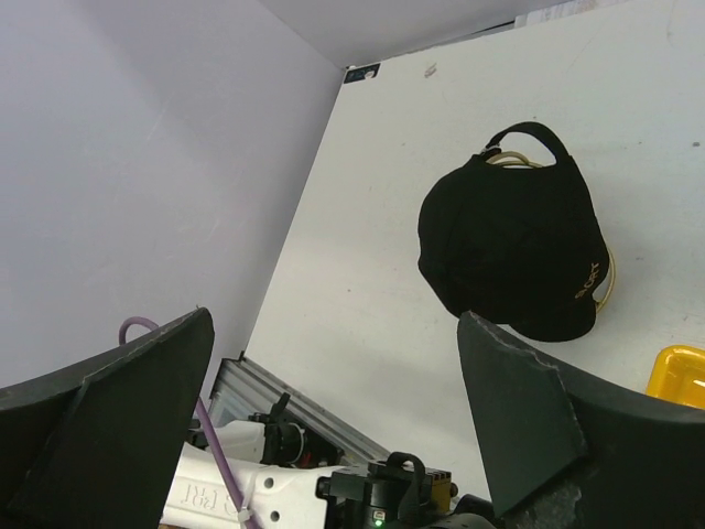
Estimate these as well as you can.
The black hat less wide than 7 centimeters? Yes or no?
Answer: no
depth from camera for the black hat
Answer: Roughly 35.7 centimeters from the viewpoint.
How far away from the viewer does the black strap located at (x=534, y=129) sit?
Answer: That's 37.1 centimeters.
